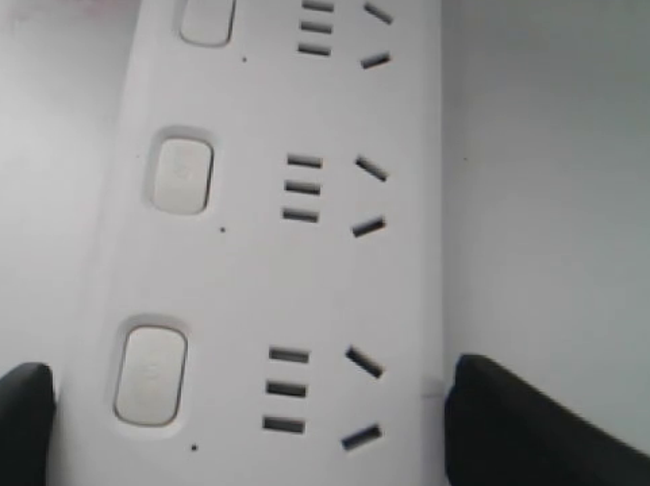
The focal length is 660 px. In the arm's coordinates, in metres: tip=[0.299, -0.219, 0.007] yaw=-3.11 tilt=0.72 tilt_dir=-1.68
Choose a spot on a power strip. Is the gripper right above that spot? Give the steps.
Power strip: pixel (261, 274)
Spot straight below the gripper: (254, 434)
Error right in the picture ≈ 0.000 m
Error up in the picture ≈ 0.027 m
Picture right, in the arm's axes = (cos(yaw), sin(yaw)) = (cos(-3.11), sin(-3.11)) = (-1.000, -0.032)
Picture up, in the arm's axes = (-sin(yaw), cos(yaw)) = (0.032, -1.000)
Move = error right × picture right + error up × picture up = 0.000 × (-1.000, -0.032) + 0.027 × (0.032, -1.000) = (0.001, -0.027) m
Target = tip + move = (0.299, -0.219) + (0.001, -0.027) = (0.300, -0.246) m
Length of the move = √(0.001² + (-0.027)²) = 0.027 m
Lined up (within 0.02 m)? 0.027 ≥ 0.02, so no
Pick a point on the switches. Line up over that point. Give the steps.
Switches: pixel (181, 172)
Spot straight below the gripper: (254, 434)
Error right in the picture ≈ -0.015 m
Error up in the picture ≈ 0.046 m
Picture right, in the arm's axes = (cos(yaw), sin(yaw)) = (cos(-3.11), sin(-3.11)) = (-1.000, -0.032)
Picture up, in the arm's axes = (-sin(yaw), cos(yaw)) = (0.032, -1.000)
Move = error right × picture right + error up × picture up = -0.015 × (-1.000, -0.032) + 0.046 × (0.032, -1.000) = (0.016, -0.046) m
Target = tip + move = (0.299, -0.219) + (0.016, -0.046) = (0.315, -0.265) m
Length of the move = √(0.016² + (-0.046)²) = 0.049 m
Already lined up (within 0.02 m)? 0.049 ≥ 0.02, so no
